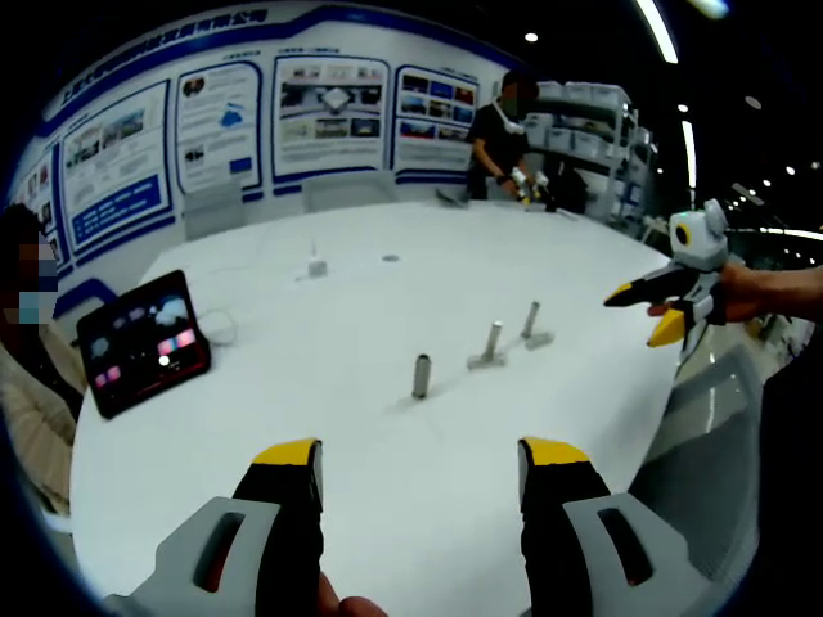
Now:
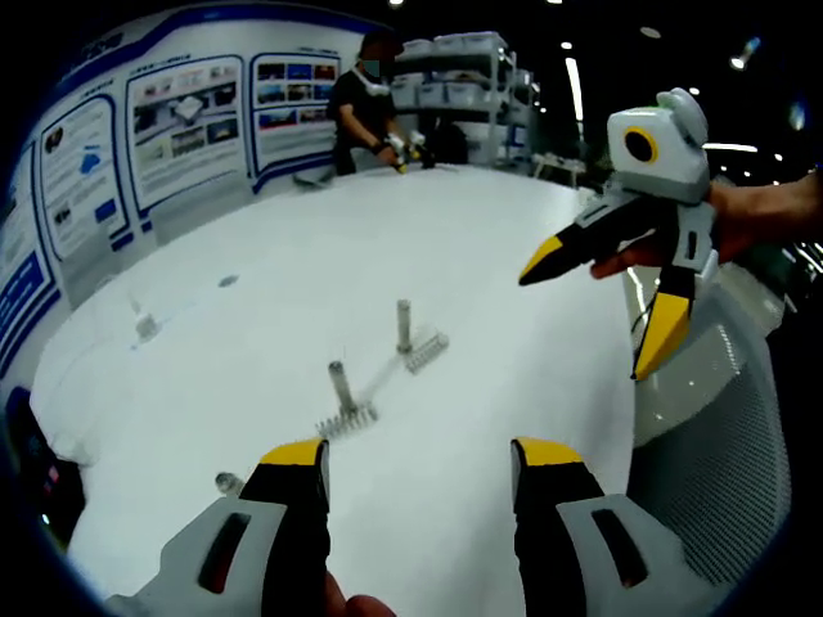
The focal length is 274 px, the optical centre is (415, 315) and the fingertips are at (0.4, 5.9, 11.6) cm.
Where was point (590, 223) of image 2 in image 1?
[651, 278]
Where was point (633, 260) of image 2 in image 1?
[670, 306]
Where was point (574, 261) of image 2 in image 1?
[636, 299]
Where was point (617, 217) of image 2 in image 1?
[668, 278]
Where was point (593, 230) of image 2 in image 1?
[652, 283]
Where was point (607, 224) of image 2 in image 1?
[661, 281]
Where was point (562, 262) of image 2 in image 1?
[629, 298]
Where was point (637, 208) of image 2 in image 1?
[681, 275]
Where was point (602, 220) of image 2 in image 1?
[658, 278]
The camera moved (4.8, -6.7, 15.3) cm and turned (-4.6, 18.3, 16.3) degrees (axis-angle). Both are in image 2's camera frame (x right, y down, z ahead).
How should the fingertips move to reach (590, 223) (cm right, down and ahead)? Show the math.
Match in image 1: (651, 278)
Lens distortion: too large to triangulate
Depth by eye ≈ 17.0 cm
Right of the camera ≈ 13.4 cm
Down from the camera ≈ -7.1 cm
From the fingertips = (right, down, depth) - fingertips = (13.4, -7.1, 17.0) - (0.4, 5.9, 11.6) = (13.0, -13.0, 5.4) cm
Would the fingertips close on that exact spot? no
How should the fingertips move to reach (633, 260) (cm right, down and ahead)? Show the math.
Match in image 1: (670, 306)
Lens distortion: too large to triangulate
Depth by eye ≈ 16.5 cm
Right of the camera ≈ 17.5 cm
Down from the camera ≈ -4.4 cm
From the fingertips = (right, down, depth) - fingertips = (17.5, -4.4, 16.5) - (0.4, 5.9, 11.6) = (17.1, -10.3, 4.9) cm
Would the fingertips close on that exact spot? no
